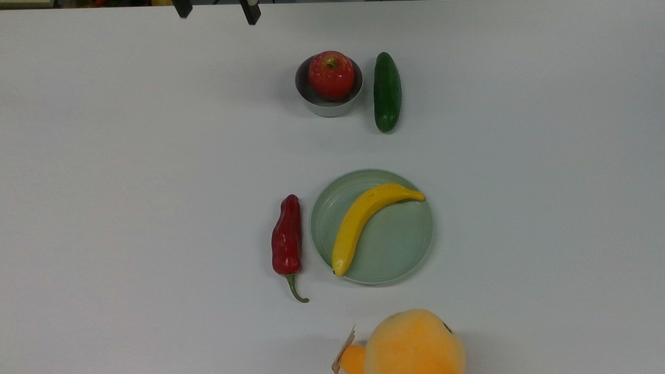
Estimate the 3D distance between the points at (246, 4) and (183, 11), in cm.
9.3
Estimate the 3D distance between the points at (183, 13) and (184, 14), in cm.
0.4
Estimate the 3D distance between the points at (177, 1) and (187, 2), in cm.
1.9
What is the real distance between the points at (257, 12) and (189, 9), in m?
0.101
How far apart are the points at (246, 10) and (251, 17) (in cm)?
1.2
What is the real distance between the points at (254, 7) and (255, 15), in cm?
1.0
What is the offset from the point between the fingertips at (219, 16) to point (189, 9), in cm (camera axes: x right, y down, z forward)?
-3.9, -1.3, 1.3
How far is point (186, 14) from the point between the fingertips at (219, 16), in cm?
4.3
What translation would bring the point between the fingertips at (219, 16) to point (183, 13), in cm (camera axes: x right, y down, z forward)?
-4.4, -0.4, 0.1
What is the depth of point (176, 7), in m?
0.650
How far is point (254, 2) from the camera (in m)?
0.619
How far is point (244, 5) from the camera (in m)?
0.614
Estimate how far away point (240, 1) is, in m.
0.611
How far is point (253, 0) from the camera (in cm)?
62.0
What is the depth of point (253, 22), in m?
0.637
